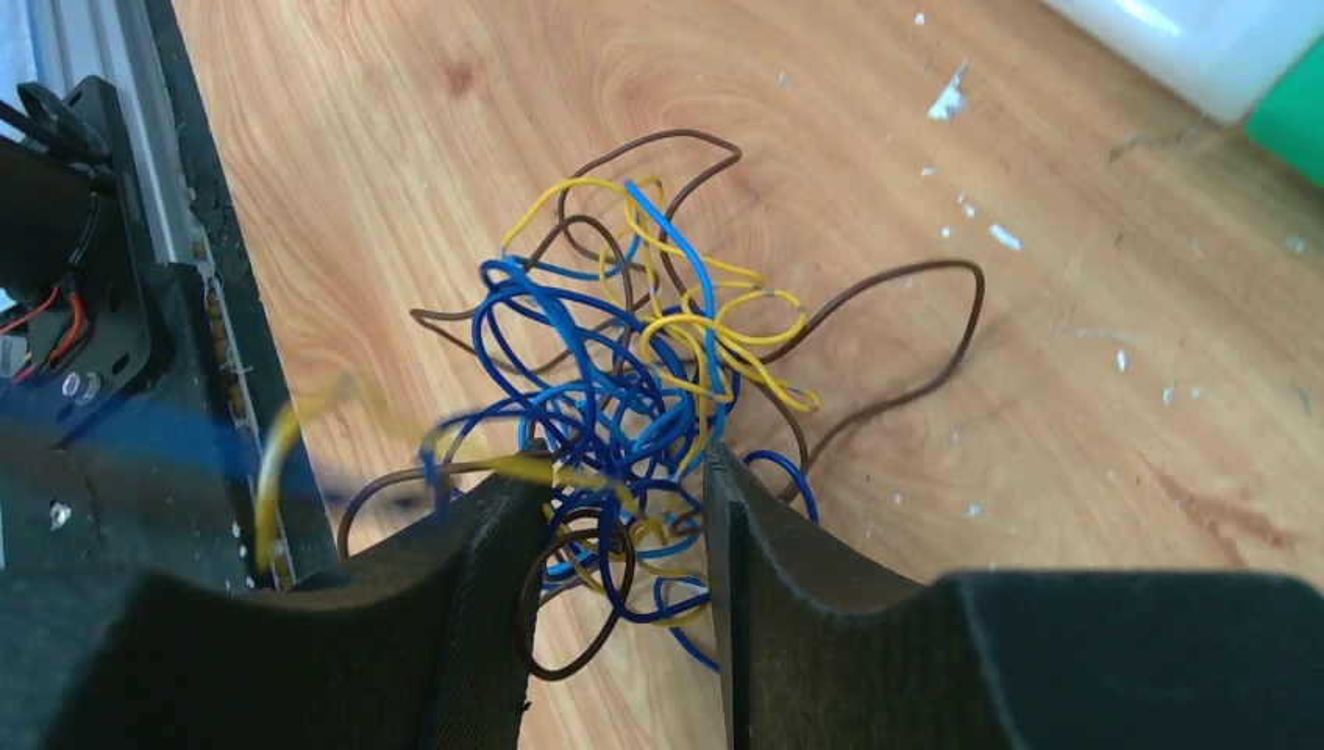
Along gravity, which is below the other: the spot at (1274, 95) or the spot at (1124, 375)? spot at (1124, 375)
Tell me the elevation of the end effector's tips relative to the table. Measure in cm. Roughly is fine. 3
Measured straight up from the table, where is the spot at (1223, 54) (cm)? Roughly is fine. 3
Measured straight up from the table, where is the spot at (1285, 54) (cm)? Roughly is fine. 4
